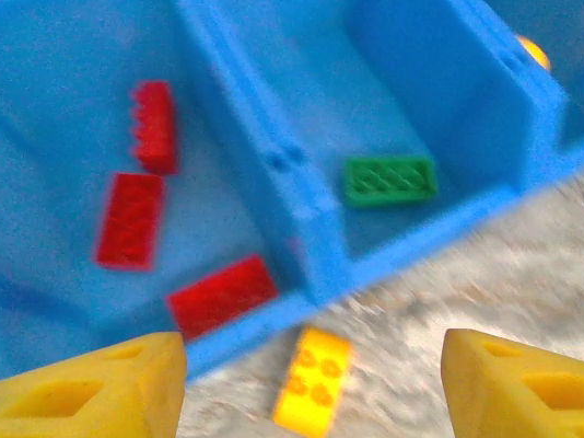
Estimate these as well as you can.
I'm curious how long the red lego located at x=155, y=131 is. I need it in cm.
It comes to about 7.0 cm.
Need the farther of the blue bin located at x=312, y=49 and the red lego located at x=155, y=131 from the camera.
The blue bin, I'd say.
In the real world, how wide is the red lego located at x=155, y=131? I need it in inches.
Best guess: 1.1 in.
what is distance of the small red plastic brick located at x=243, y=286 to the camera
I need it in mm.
The depth is 273 mm.
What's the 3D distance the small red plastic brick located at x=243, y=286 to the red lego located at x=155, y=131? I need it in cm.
Roughly 12.6 cm in a straight line.
